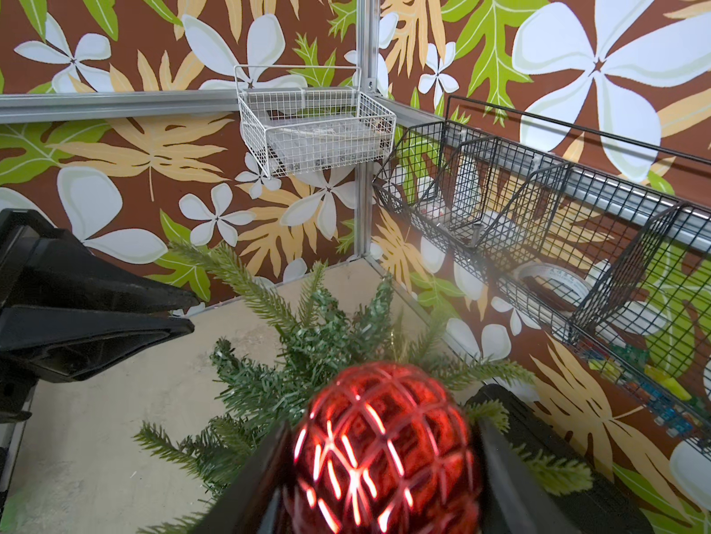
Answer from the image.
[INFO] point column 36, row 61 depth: 0.449 meters.
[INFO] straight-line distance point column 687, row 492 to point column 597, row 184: 0.382 meters.
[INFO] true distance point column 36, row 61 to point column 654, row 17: 0.749 meters.
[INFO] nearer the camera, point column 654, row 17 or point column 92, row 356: Point column 92, row 356.
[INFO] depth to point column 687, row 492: 0.345 meters.
